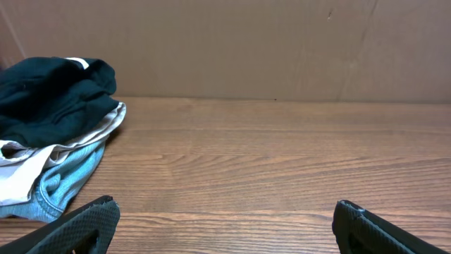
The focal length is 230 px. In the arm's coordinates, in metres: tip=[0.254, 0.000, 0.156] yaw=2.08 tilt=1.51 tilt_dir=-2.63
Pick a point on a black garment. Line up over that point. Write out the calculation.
Black garment: at (57, 101)
Where the gripper would land: below the picture
Error right in the picture: about -0.229 m
Error up in the picture: about 0.220 m
Picture right, in the arm's axes = (cos(yaw), sin(yaw)) = (cos(2.08), sin(2.08)) = (-0.487, 0.873)
Picture up, in the arm's axes = (-sin(yaw), cos(yaw)) = (-0.873, -0.487)
Move = error right * picture right + error up * picture up = -0.229 * (-0.487, 0.873) + 0.220 * (-0.873, -0.487) = (-0.081, -0.307) m
Target = tip + move = (0.254, 0.000) + (-0.081, -0.307) = (0.173, -0.307) m
Distance to move = sqrt((-0.081)^2 + (-0.307)^2) = 0.318 m
Lined up before moving (within 0.02 m)? 0.318 >= 0.02, so no
